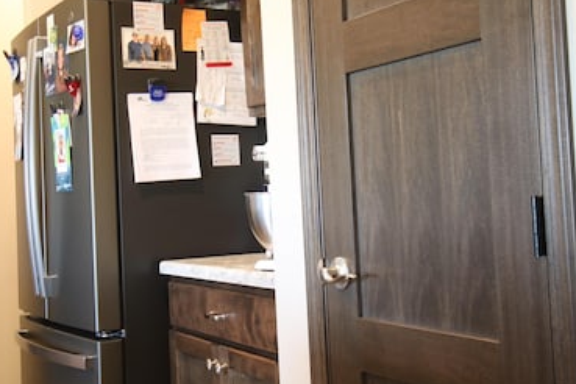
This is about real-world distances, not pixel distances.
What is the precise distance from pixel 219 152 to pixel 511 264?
4.90 feet

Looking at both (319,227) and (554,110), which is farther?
(319,227)

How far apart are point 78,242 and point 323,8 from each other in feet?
4.05

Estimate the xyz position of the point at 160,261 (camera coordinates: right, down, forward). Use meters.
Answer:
(-0.39, 0.21, 2.48)

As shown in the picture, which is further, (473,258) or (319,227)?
(319,227)

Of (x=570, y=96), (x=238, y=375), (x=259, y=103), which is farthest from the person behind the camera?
(x=259, y=103)

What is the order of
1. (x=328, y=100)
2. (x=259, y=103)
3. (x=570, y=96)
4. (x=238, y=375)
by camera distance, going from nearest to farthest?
(x=570, y=96) < (x=328, y=100) < (x=238, y=375) < (x=259, y=103)

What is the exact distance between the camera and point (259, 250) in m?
2.72

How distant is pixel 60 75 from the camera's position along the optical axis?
8.45 ft

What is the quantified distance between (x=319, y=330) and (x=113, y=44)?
3.94 ft

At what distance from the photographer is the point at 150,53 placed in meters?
2.49

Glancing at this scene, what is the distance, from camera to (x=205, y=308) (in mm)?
2244

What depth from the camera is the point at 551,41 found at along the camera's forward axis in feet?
3.71

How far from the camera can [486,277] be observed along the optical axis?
4.23 feet

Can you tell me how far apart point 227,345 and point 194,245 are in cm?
49

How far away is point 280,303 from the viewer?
5.93 ft

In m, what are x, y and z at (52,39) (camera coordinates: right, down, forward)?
(-0.76, -0.49, 2.62)

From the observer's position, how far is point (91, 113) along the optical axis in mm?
2398

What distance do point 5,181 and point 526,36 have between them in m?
3.58

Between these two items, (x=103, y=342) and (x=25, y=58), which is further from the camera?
(x=25, y=58)

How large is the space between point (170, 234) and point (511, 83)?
1.50 meters

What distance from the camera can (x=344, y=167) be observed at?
1581mm

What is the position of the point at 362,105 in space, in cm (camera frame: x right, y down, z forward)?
(14, -16, 152)
